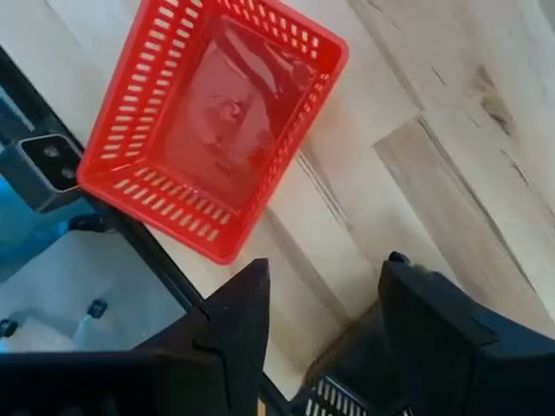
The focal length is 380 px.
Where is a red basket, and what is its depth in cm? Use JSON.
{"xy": [231, 64], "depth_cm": 25.9}
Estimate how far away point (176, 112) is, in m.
0.272
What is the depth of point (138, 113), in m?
0.250
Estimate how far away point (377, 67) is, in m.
0.252
